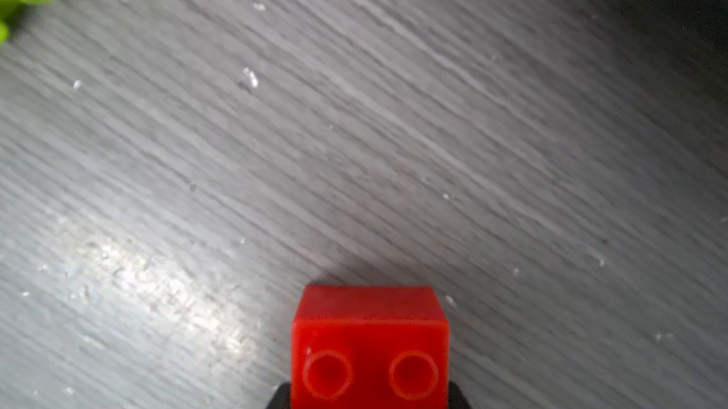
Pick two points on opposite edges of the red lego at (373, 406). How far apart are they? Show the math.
Real size ≈ 3.0 cm
Edge pixels: (291, 405), (446, 408)
Size in the image = √((446 - 291)² + (408 - 405)²) = 155 px
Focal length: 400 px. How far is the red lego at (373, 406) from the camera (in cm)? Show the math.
Distance from the camera = focal length · real size / size in the image = 400 · 3.0 / 155 = 7.7 cm
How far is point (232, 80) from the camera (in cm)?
9.0
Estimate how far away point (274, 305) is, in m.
0.095
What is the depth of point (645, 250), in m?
0.094
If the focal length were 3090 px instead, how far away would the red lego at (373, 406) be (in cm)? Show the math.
Distance from the camera = focal length · real size / size in the image = 3090 · 3.0 / 155 = 59.8 cm
